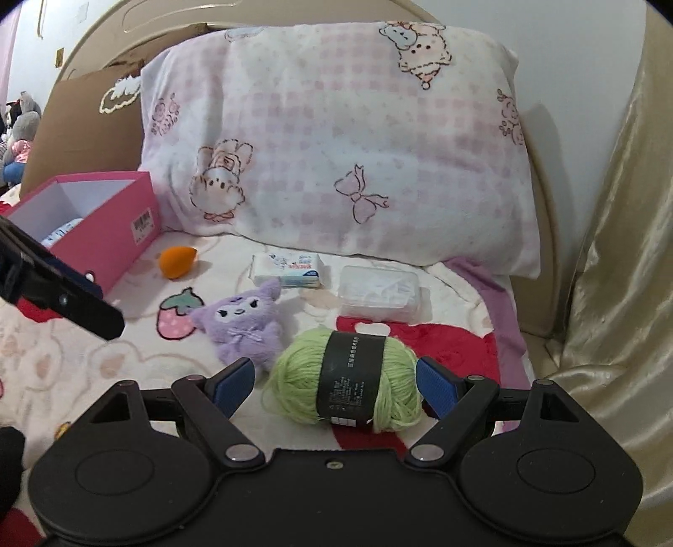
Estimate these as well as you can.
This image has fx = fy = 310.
1. Compute the norm of the vector from the pink box located at (122, 235) to the blanket located at (126, 357).
Options: 4 in | 7 in | 2 in
7 in
2. What is the depth value of the pillow located at (336, 139)?
Options: 52 in | 8 in | 28 in | 15 in
15 in
3. The pink box located at (122, 235) closer than the blanket located at (126, 357)?
Options: No | Yes
No
4. What distance separates point (254, 66) from the camera?
Options: 15 in | 8 in
15 in
5. Depth estimate for point (556, 409), please.
Options: 3 in | 5 in
3 in
